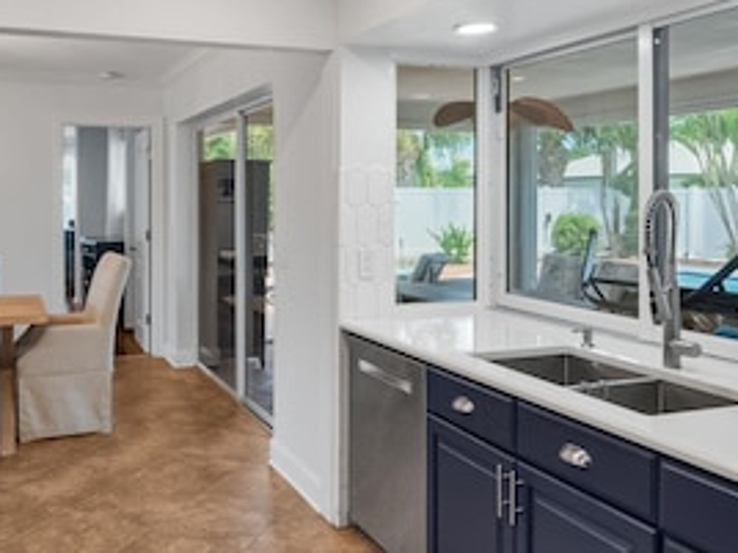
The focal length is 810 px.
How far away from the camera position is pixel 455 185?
375 centimetres

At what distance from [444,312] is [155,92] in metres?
4.05

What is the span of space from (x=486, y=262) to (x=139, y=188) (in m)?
4.16

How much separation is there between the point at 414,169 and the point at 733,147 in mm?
1365

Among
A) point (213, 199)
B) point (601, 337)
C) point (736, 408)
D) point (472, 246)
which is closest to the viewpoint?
point (736, 408)

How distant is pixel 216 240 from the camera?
592 cm

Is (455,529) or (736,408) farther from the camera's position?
(455,529)

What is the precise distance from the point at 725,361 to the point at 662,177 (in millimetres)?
686

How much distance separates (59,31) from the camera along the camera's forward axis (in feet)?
9.44

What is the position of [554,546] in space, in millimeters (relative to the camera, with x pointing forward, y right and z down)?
(2231, 460, 681)

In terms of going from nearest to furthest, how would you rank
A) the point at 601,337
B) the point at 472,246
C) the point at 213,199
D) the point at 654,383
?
the point at 654,383 < the point at 601,337 < the point at 472,246 < the point at 213,199

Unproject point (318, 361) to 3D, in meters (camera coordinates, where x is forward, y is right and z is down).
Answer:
(3.68, -0.25, 0.37)

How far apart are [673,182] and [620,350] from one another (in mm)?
612

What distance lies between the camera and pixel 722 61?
107 inches

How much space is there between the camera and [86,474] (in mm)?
4018

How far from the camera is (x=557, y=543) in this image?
2221mm

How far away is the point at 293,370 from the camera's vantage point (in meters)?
3.95

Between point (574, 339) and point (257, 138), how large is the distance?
9.13 ft

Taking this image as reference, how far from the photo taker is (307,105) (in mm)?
3646

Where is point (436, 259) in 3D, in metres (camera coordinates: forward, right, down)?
(3.78, 0.29, -0.09)

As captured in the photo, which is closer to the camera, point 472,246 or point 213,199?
point 472,246

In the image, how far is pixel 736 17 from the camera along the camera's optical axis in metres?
2.64
